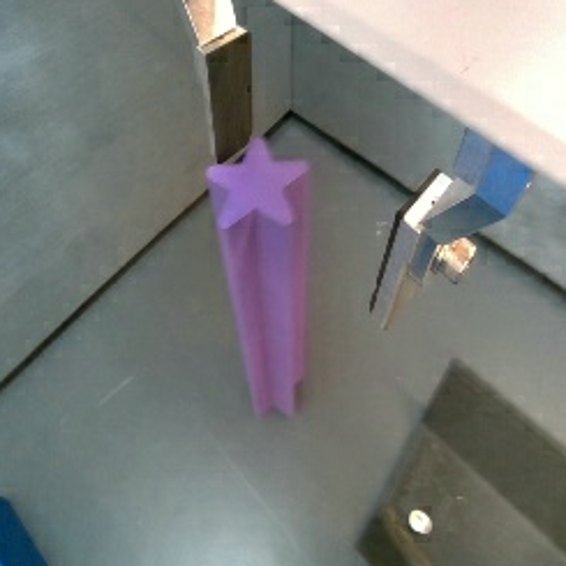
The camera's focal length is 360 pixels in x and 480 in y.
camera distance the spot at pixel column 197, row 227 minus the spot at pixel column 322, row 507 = 11.3cm.
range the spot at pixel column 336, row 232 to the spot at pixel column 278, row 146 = 11.0cm.
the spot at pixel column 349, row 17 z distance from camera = 7.5cm.
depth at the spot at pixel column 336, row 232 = 33.7cm.
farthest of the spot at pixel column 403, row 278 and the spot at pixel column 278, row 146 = The spot at pixel column 278, row 146.
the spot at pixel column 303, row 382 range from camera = 27.1cm.
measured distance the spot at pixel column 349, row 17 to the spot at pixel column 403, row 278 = 6.9cm.
